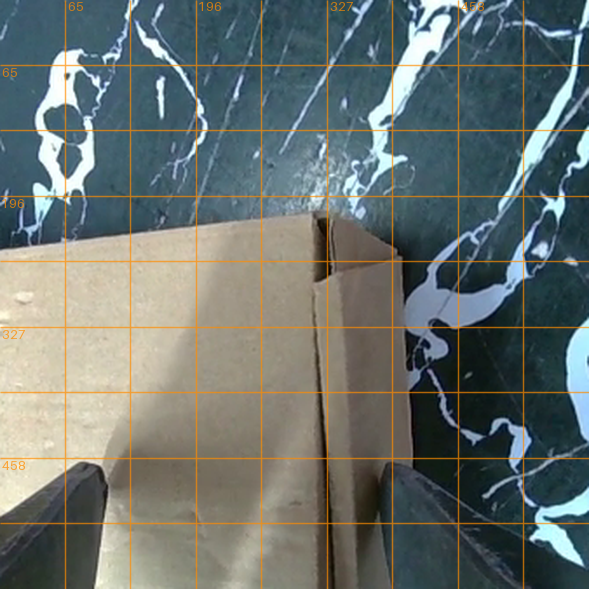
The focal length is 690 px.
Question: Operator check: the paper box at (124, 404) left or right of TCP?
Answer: Left

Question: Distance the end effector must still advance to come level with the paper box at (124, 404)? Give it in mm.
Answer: 13 millimeters

